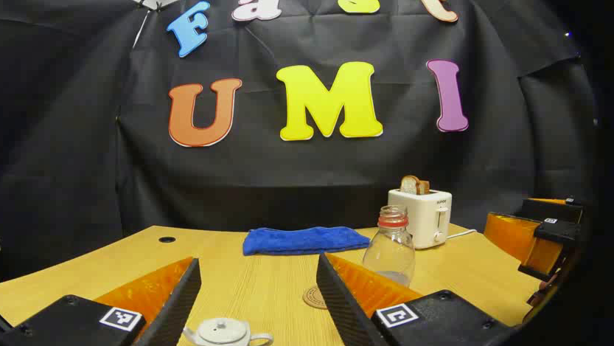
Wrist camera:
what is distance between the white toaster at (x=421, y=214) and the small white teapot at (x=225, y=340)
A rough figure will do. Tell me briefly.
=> Straight line: 52 centimeters.
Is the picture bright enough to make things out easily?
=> Yes, the table and the objects on it are well lit and easy to make out.
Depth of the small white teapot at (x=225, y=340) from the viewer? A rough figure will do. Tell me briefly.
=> About 17 centimeters.
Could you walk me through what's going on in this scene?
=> A wooden table holds several household items, including a blue cloth, a clear bottle, a toaster with bread in it and a small white pot. Black and orange gripper fingers reach in at the bottom of the view. Behind the table hangs a black cloth decorated with big colourful letters.
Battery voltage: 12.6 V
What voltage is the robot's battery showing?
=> The battery is showing 12.6 V.
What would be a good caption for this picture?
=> A gripper's view of a tabletop with kitchen items in front of a black backdrop with colourful letters.
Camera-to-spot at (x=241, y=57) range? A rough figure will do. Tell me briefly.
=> Close to 83 centimeters.
